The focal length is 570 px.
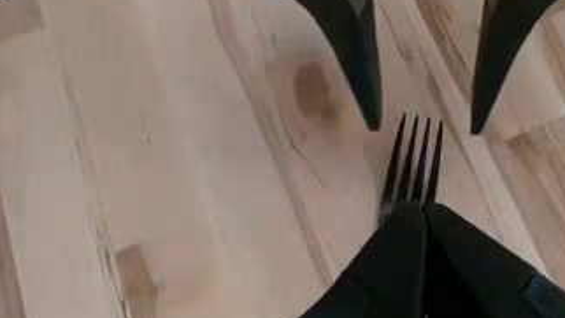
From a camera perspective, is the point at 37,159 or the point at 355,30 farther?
the point at 37,159

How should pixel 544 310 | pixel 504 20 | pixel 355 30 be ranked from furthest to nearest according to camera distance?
pixel 355 30
pixel 504 20
pixel 544 310

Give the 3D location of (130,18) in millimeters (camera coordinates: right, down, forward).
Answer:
(-77, -73, 307)

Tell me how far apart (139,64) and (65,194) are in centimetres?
7.1

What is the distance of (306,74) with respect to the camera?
0.922 ft

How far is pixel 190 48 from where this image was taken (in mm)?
296

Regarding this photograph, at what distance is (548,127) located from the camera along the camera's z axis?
25.1cm

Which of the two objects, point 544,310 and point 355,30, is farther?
point 355,30

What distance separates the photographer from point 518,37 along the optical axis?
189 mm

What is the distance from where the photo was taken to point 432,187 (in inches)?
10.06

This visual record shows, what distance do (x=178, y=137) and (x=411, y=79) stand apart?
11.6 centimetres

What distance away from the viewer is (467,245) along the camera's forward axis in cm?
8.1

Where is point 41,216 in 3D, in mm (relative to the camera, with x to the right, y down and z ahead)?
(-111, 26, 289)

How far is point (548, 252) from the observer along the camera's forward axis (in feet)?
0.784

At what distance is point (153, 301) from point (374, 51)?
0.147 m

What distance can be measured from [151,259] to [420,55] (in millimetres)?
158

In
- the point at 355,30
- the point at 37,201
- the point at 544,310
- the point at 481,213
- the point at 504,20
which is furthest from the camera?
the point at 37,201

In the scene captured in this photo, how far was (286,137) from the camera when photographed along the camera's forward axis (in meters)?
0.275

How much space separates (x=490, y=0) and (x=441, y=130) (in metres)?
0.081

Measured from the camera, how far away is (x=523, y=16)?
0.181m

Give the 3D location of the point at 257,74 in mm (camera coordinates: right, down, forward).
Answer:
(-11, -42, 286)

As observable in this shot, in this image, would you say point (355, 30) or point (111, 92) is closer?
point (355, 30)

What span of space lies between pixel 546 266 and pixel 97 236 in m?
0.204
